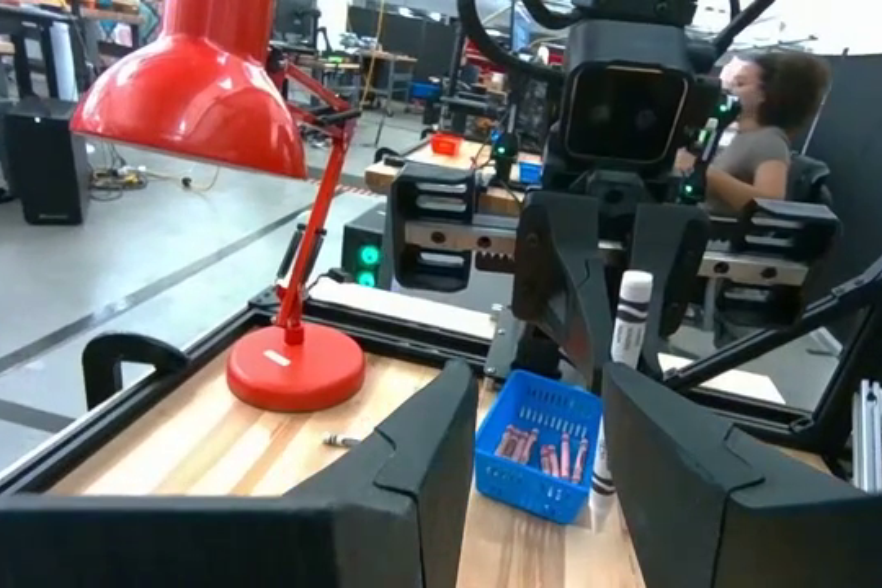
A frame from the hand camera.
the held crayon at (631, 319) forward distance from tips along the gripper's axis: 5 centimetres.
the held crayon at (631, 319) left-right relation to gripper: Right.
